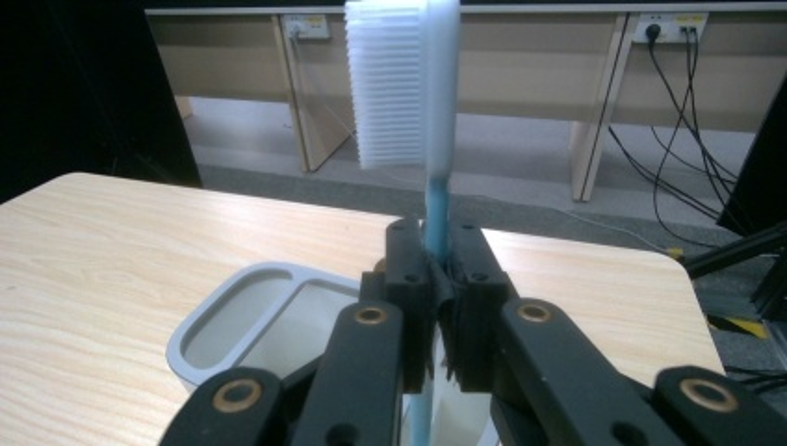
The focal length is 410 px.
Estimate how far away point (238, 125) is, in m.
2.453
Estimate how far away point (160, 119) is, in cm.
125.0
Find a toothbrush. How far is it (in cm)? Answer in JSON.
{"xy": [403, 32], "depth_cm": 7.7}
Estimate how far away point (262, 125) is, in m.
2.427
